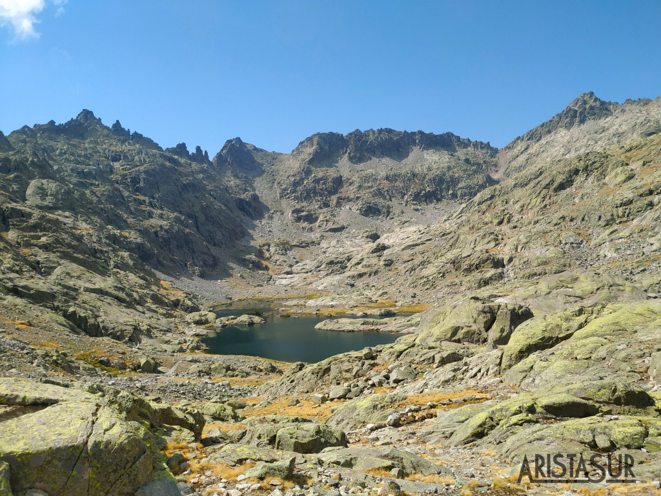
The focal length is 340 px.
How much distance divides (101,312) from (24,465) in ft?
268

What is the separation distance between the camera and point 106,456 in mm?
9414

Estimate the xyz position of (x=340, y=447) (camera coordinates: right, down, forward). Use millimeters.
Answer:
(475, 9489, 16312)

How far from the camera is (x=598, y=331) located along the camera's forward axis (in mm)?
26469

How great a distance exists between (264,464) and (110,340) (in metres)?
65.1

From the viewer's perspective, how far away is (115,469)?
9.54 m

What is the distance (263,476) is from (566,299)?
8403 cm

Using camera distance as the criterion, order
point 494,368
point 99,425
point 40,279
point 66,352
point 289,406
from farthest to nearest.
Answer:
point 40,279, point 66,352, point 289,406, point 494,368, point 99,425

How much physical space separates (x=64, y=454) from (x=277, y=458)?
7507 millimetres

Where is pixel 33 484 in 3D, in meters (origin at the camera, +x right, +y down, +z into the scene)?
(-7.21, 5.72, 8.33)

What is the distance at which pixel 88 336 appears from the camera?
64.4 metres

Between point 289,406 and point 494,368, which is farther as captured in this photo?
point 289,406

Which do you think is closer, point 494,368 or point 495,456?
point 495,456

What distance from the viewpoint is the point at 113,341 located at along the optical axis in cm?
6372

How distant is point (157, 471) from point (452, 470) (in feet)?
36.5

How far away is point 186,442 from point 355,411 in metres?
13.0

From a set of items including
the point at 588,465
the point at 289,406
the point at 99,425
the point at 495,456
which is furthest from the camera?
the point at 289,406

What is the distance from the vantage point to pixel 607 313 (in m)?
29.6

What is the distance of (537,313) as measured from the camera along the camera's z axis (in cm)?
5600

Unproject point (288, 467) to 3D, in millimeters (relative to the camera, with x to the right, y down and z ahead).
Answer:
(-1482, 7825, 12227)

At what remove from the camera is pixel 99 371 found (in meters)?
44.4

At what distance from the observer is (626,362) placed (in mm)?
20844

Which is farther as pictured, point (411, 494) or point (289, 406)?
point (289, 406)
